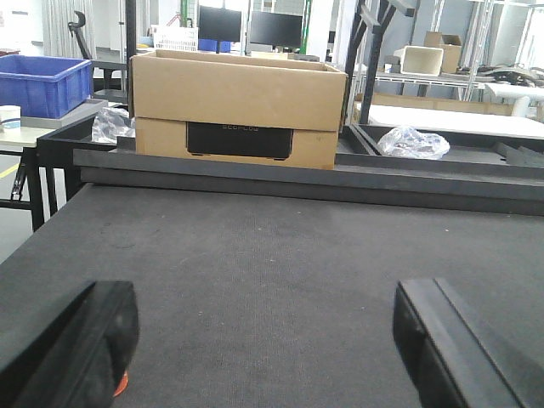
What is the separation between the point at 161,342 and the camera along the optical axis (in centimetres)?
51.5

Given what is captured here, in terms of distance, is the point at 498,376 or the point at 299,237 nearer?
the point at 498,376

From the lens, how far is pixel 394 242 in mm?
817

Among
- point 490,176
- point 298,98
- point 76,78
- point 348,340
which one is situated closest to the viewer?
point 348,340

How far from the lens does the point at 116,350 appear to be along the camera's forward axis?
0.295 ft

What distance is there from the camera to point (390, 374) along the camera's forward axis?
50.4cm

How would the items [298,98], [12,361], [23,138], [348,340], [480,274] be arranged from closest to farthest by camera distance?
1. [12,361]
2. [348,340]
3. [480,274]
4. [298,98]
5. [23,138]

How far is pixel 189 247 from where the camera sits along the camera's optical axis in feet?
2.403

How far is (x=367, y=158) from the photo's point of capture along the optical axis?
1.212 m

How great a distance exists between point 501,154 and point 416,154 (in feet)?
1.793

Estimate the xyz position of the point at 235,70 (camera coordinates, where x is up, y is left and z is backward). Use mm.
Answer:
(244, 65, -885)

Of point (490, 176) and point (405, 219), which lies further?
point (490, 176)

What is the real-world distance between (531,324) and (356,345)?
0.918ft

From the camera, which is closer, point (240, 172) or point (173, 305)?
point (173, 305)

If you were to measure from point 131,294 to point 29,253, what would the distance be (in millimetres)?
680

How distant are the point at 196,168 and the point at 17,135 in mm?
791

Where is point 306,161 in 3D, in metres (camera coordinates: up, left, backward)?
(0.060, -0.095, -0.980)

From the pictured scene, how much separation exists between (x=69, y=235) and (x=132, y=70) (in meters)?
0.347

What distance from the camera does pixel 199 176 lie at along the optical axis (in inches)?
37.25

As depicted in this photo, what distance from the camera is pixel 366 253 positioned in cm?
76.7

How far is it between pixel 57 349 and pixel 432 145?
5.686 feet

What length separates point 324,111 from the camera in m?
0.931

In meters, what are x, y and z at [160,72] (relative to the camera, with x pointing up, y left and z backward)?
(0.238, 0.220, -0.877)
